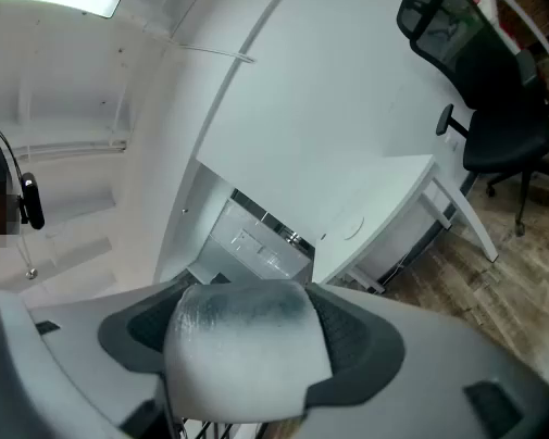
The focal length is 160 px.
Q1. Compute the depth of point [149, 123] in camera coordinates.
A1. 1.41 m.

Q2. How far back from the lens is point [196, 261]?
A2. 5.04 m.

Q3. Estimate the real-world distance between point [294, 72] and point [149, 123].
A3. 1.73 m.

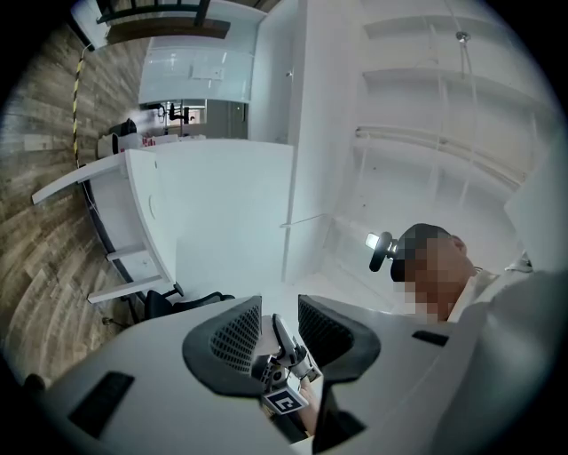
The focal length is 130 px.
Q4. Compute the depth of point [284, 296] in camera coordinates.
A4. 2.40 m.

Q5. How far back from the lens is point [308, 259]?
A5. 2.58 m.

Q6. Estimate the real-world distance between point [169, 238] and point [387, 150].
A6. 2.93 m.

